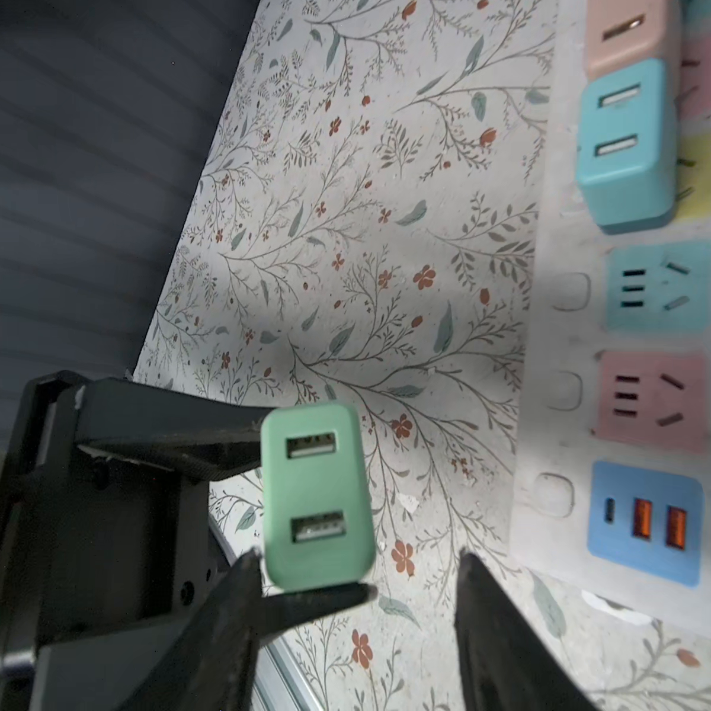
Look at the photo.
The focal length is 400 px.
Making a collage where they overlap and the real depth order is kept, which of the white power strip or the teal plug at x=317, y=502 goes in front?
the teal plug

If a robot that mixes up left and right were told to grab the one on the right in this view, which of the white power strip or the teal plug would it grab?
the teal plug

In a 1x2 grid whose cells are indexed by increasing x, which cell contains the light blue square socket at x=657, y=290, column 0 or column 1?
column 1

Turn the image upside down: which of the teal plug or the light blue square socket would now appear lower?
the light blue square socket

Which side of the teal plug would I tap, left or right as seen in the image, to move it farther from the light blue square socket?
right

